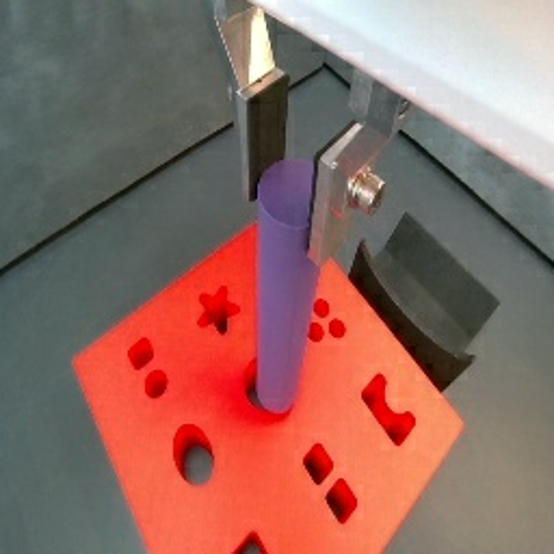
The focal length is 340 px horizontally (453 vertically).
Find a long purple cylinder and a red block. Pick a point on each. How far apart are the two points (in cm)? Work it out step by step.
Long purple cylinder: pixel (286, 280), depth ~ 17.0 cm
Red block: pixel (366, 431), depth ~ 26.1 cm
Offset in the image plane ~ 11.0 cm
Depth offset = 26.1 - 17.0 = 9.1 cm
Distance = sqrt(offset in the image plane**2 + depth offset**2) = sqrt(11.0**2 + 9.1**2) = 14.3 cm
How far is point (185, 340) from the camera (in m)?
0.28
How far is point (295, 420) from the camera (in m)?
0.26
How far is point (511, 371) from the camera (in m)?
0.34
